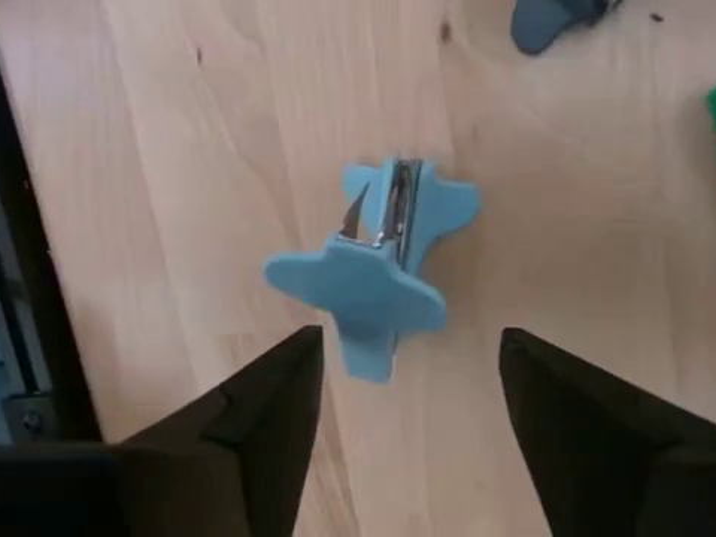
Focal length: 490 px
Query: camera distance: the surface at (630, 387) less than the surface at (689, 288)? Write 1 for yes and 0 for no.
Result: 1
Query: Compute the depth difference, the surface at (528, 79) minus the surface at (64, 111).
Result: -4.0 cm
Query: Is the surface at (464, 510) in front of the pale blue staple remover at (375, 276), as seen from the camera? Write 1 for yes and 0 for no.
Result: 0
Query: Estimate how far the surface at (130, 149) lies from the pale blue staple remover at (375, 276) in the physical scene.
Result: 10.4 cm
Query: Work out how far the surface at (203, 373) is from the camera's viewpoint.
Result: 16.1 cm
